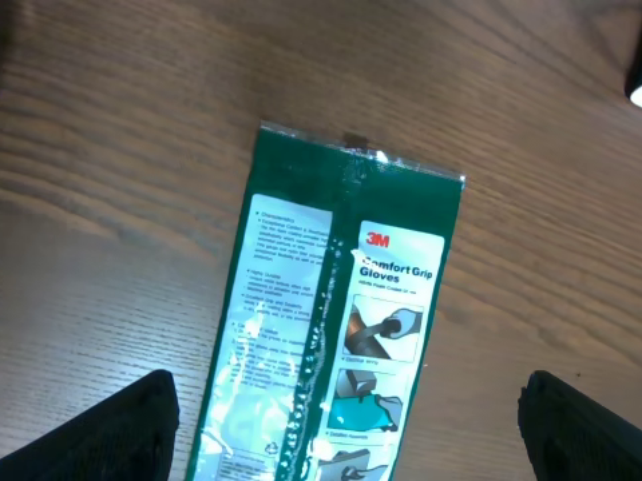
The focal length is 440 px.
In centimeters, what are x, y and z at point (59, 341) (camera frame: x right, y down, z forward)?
(-15.3, 5.9, 26.3)

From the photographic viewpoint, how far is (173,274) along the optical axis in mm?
272

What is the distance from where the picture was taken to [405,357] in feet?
0.944

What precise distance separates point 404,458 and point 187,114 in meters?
0.276

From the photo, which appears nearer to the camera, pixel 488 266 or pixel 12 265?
pixel 12 265

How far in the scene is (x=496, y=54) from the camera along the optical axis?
299 mm

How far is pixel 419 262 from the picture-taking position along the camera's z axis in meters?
0.285

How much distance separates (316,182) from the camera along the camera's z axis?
274mm

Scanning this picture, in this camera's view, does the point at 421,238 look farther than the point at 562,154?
No

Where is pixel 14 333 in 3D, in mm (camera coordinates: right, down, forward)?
(-176, 53, 259)

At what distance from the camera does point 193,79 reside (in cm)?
26.6

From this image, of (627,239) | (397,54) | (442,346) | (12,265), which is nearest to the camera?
(12,265)

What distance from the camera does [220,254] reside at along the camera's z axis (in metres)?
0.276

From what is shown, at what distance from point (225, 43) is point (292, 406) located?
22.8cm

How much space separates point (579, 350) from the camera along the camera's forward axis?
1.080ft

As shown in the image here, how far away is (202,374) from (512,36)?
1.029 ft

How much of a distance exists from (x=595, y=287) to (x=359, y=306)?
0.199 m

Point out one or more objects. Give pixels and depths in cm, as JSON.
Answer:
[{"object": "pack", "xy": [333, 267], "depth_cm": 27.4}]
